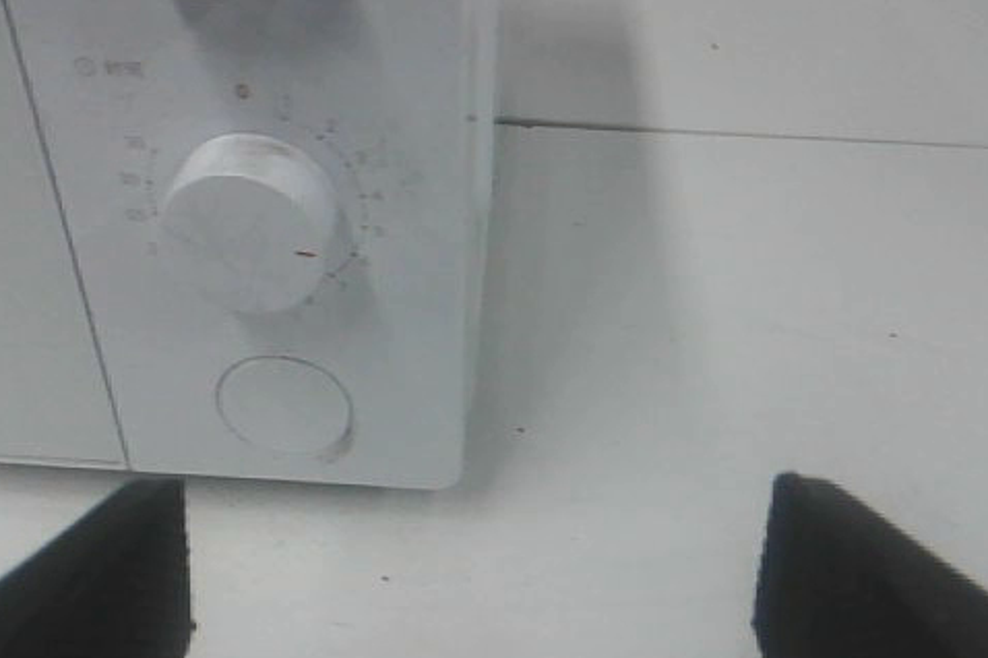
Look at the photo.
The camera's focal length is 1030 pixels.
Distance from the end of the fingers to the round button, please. 160 millimeters
